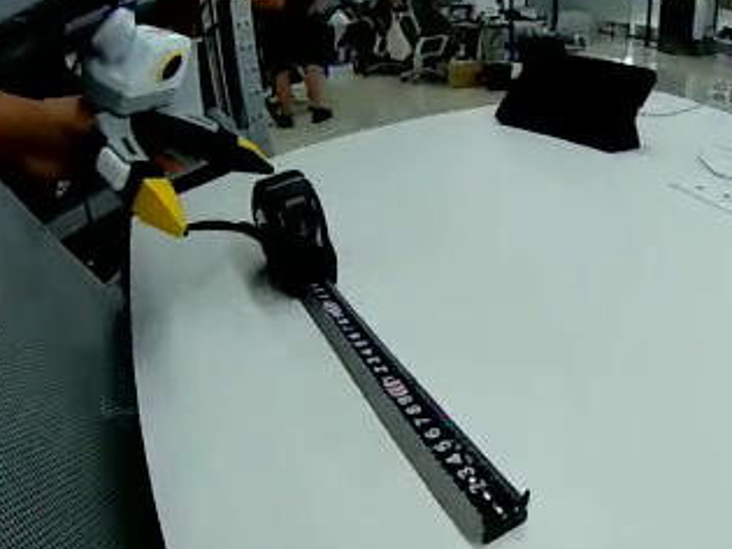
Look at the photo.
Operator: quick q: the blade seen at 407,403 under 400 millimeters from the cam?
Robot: Yes.
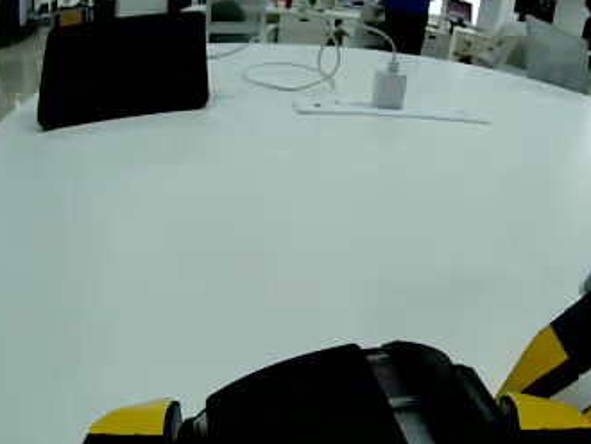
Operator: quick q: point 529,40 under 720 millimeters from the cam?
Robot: No.
